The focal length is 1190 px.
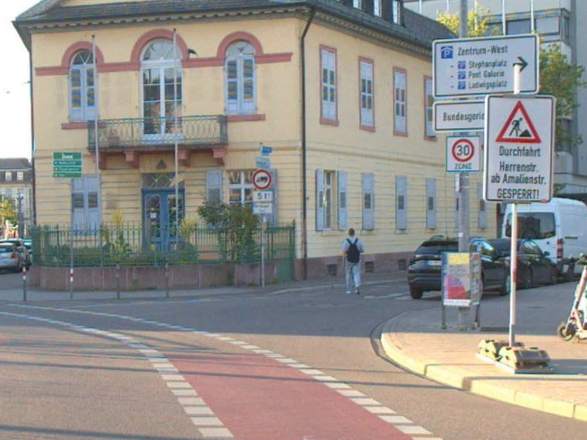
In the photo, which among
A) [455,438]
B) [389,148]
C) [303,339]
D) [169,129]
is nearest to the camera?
[455,438]

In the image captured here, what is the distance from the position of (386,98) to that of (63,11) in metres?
13.4

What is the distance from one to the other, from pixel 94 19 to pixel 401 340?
24.9 meters

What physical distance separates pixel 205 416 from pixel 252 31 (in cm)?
3038

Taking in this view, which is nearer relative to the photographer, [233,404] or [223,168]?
[233,404]

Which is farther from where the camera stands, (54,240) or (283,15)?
(283,15)

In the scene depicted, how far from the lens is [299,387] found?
45.6 feet

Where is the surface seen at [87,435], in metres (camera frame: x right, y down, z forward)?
(-1.75, 1.76, 10.01)

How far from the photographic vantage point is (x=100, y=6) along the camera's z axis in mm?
41436

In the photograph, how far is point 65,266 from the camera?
34.7m

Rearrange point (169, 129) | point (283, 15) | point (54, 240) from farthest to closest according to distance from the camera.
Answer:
point (169, 129), point (283, 15), point (54, 240)

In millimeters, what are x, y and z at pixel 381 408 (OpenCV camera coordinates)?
(890, 1841, 12258)

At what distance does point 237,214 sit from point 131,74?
737 cm

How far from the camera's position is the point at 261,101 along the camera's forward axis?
40.5 metres

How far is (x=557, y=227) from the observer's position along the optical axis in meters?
37.7

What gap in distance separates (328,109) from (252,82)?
3.40 meters

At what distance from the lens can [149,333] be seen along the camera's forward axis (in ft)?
70.8

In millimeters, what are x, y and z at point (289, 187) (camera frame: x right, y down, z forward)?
(-153, -1039, 40385)

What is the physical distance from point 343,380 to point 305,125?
26.4 m

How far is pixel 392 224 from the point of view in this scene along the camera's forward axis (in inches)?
1889

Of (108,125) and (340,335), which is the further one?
(108,125)

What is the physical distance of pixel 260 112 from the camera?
40529 millimetres

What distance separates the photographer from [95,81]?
3813 centimetres
